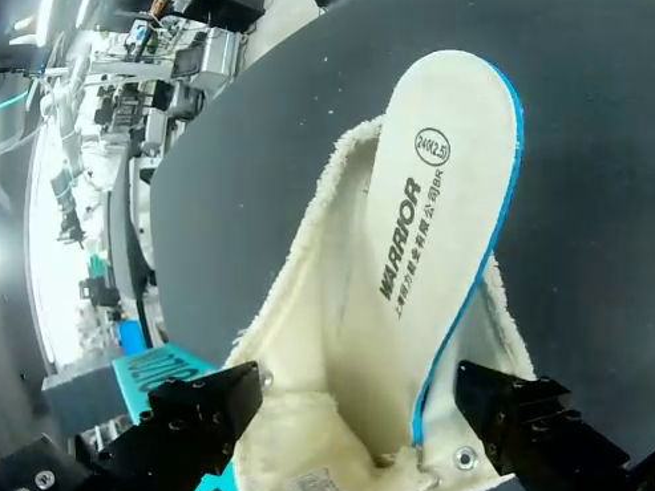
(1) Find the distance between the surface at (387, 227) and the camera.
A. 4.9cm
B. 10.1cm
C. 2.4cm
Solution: B
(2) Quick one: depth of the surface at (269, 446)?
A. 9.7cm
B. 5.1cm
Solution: A
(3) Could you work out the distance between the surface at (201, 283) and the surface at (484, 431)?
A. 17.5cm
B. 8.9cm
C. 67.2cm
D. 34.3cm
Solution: D
